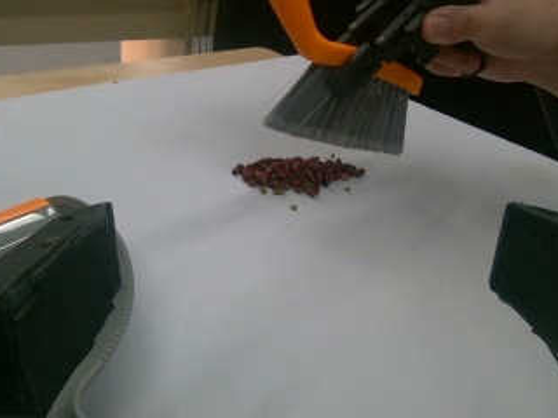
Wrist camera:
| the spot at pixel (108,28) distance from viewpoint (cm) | 150.3 |
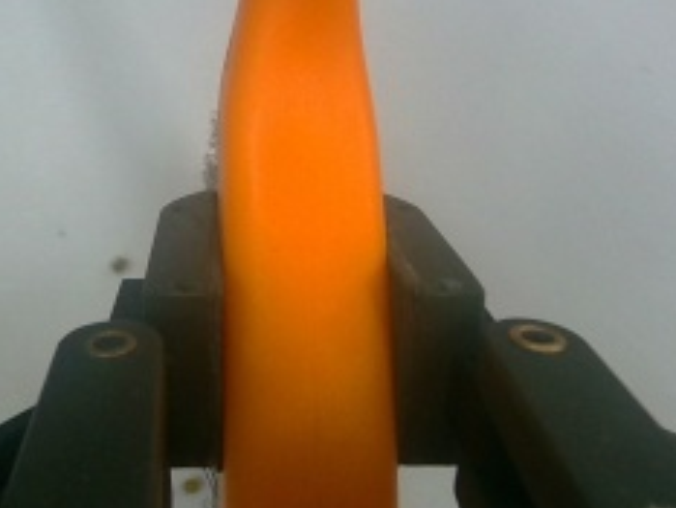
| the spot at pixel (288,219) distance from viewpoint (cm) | 7.0 |
